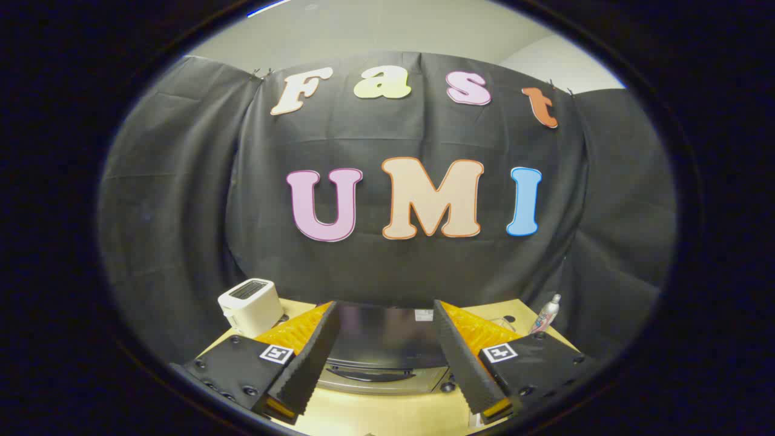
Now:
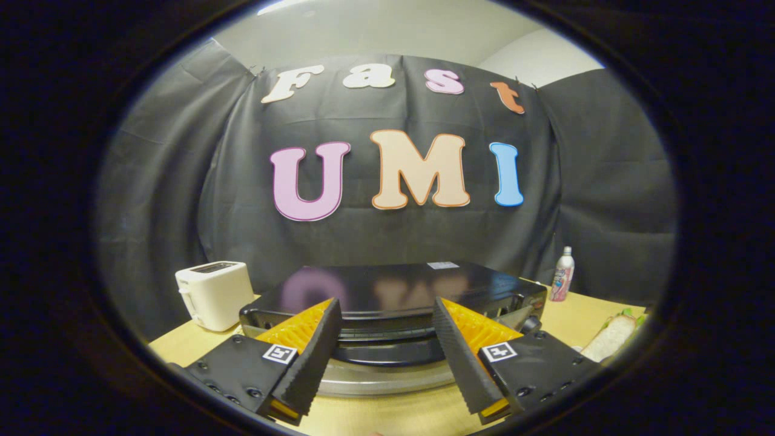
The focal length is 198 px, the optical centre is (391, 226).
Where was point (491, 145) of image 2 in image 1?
[513, 171]
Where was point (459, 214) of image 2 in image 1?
[468, 242]
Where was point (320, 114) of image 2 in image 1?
[331, 132]
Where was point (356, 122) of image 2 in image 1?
[368, 143]
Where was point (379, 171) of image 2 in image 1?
[391, 202]
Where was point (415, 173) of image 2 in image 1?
[426, 205]
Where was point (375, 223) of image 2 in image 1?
[387, 248]
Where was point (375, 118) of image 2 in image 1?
[389, 140]
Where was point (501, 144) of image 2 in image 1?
[524, 169]
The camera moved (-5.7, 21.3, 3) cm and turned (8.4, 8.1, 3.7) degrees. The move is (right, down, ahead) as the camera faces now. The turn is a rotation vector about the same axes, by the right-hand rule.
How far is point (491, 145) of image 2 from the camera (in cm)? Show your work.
Same point in image 1: (513, 171)
Lens distortion: too large to triangulate
Depth by eye ≈ 69.9 cm
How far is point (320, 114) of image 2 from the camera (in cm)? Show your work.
Same point in image 1: (331, 132)
Lens distortion: too large to triangulate
Depth by eye ≈ 61.2 cm
